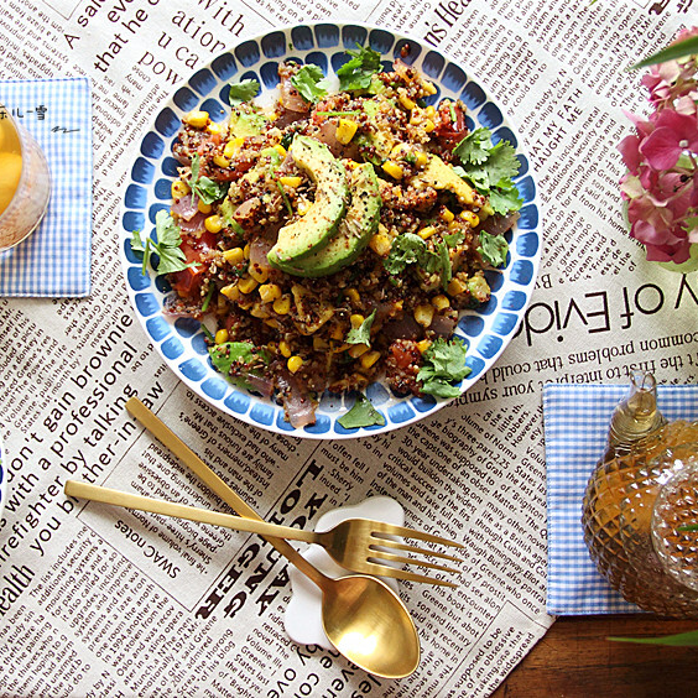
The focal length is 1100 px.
<question>What's your best estimate of how long the gold spoon is?</question>
<answer>roughly 8.2 inches</answer>
<question>Measure the gold fork for me, longest side.</question>
<answer>roughly 8.2 inches</answer>
<question>what's the real distance the gold fork @ (336, 540) to the avocado slice @ (321, 207)</question>
<answer>roughly 7.0 inches</answer>
<question>What is the distance between the camera and the gold spoon?</question>
<answer>roughly 23.1 inches</answer>
